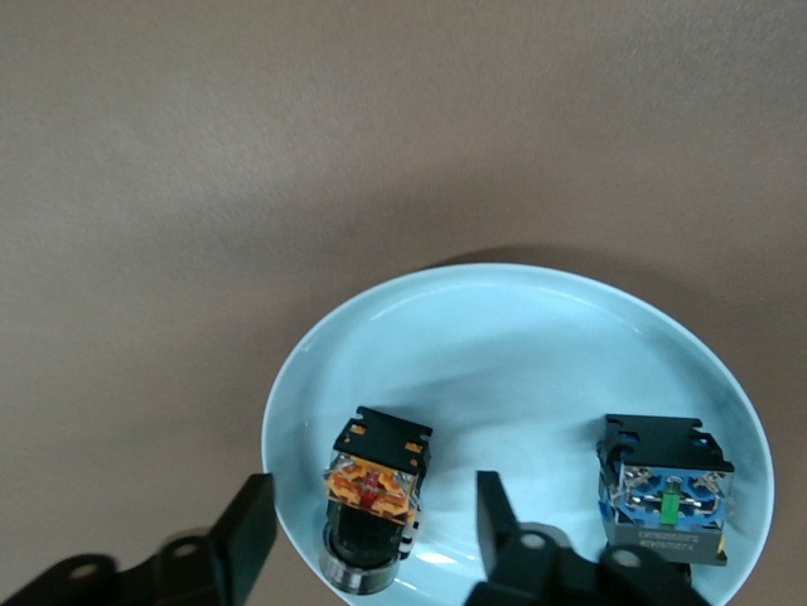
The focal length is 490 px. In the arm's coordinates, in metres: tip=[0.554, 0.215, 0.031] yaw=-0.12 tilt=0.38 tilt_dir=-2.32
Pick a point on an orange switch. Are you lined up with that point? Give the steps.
Orange switch: at (372, 500)
Where the gripper would land: (386, 467)
Error right in the picture ≈ -0.005 m
Error up in the picture ≈ -0.014 m
Picture right, in the arm's axes = (cos(yaw), sin(yaw)) = (cos(-0.12), sin(-0.12)) = (0.993, -0.120)
Picture up, in the arm's axes = (-sin(yaw), cos(yaw)) = (0.120, 0.993)
Move = error right × picture right + error up × picture up = -0.005 × (0.993, -0.120) + (-0.014) × (0.120, 0.993) = (-0.007, -0.013) m
New position = tip + move = (0.554, 0.215) + (-0.007, -0.013) = (0.547, 0.202) m
Length of the move = √((-0.007)² + (-0.013)²) = 0.015 m
Lined up (within 0.02 m)? 0.015 < 0.02, so yes
